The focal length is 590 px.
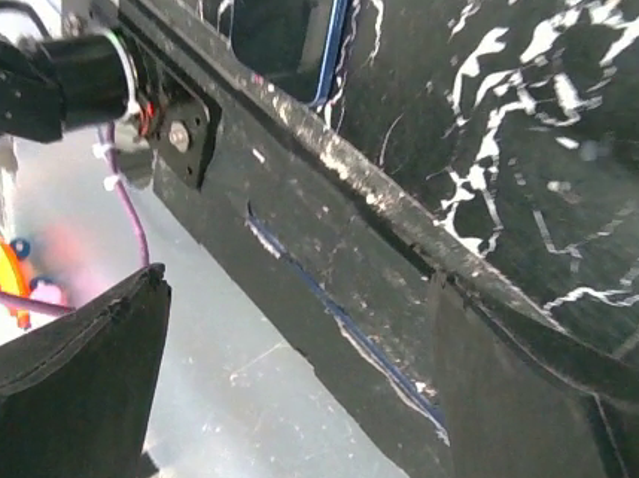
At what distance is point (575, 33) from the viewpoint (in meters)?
0.19

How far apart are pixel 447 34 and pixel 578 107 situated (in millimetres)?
57

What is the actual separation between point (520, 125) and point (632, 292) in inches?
2.73

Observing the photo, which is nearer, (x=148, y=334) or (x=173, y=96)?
(x=148, y=334)

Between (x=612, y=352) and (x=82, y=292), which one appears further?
(x=82, y=292)

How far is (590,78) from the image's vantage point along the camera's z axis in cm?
18.8

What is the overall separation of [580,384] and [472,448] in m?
0.04

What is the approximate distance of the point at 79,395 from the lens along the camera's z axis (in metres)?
0.09

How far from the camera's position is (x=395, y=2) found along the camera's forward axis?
23.1cm

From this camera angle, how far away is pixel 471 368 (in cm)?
11.1

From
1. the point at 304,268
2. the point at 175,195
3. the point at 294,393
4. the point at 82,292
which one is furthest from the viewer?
the point at 82,292

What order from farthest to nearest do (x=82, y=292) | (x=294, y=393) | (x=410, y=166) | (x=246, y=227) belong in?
1. (x=82, y=292)
2. (x=294, y=393)
3. (x=246, y=227)
4. (x=410, y=166)

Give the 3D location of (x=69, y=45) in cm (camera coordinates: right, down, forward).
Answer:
(-15.9, -12.3, 35.8)

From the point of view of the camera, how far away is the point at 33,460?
0.08 meters

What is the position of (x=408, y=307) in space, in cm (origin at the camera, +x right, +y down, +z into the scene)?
(4.4, 3.3, 29.1)

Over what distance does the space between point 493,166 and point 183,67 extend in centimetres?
21.9

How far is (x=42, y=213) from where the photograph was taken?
67.2 centimetres

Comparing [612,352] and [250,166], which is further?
[250,166]

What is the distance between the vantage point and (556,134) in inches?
8.01

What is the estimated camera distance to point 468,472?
0.379 feet

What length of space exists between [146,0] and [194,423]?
0.37m

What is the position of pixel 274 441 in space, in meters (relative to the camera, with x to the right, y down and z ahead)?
(-0.033, 0.148, 0.436)

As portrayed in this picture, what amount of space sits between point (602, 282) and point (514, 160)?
5.3 cm
